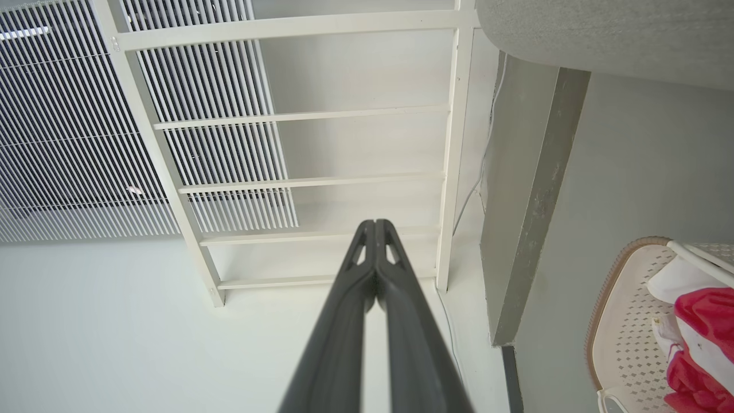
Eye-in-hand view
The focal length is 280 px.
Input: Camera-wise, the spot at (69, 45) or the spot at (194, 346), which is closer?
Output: That would be the spot at (69, 45).
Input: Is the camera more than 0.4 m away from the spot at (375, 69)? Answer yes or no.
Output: yes
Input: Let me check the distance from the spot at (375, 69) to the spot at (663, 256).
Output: About 0.827 m.
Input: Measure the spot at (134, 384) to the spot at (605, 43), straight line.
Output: It's about 1.493 m.
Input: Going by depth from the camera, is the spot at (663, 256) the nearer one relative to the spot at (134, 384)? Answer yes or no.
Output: yes
